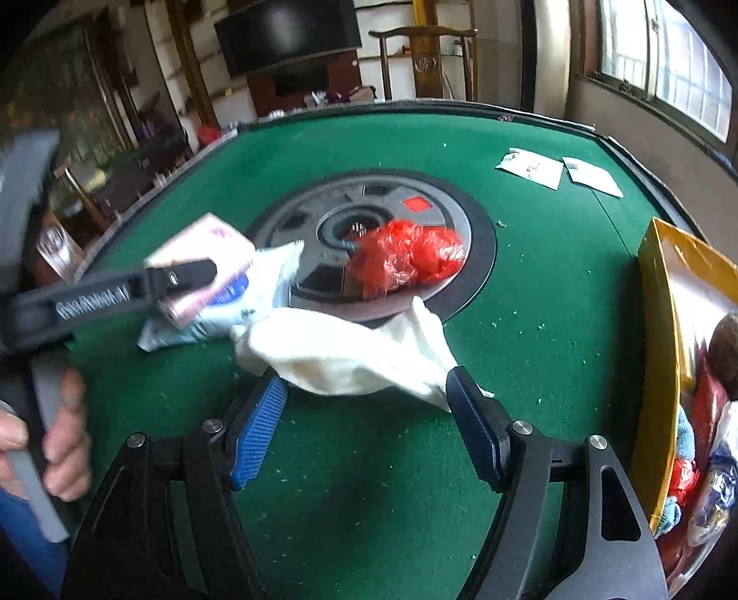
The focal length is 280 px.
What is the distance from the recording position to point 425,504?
4.19 inches

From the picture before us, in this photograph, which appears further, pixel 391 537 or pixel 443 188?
pixel 443 188

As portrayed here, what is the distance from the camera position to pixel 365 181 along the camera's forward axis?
291 millimetres

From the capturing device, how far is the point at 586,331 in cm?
14.6

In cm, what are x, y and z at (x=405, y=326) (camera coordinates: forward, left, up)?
(14.5, -2.1, -1.2)

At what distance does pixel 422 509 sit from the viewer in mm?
105

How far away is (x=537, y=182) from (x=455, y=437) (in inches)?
11.34

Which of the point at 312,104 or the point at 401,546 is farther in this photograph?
the point at 312,104

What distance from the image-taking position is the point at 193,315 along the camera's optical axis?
0.528 feet

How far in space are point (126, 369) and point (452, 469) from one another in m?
0.26

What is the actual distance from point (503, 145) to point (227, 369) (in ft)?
1.42

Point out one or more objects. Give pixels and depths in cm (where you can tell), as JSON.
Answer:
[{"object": "white cloth", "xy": [346, 351], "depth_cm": 12.3}, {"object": "red plastic bag", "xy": [406, 259], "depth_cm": 15.9}, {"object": "tissue pack", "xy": [207, 239], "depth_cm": 17.9}, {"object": "yellow box", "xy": [664, 369]}]

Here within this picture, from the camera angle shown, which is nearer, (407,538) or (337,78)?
(407,538)

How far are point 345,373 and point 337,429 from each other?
1.45 inches

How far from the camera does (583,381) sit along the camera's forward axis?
127 millimetres

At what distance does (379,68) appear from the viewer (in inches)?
67.63

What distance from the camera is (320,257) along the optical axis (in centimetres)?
21.9

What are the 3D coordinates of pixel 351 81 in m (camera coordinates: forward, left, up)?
(1.809, 0.113, 1.805)
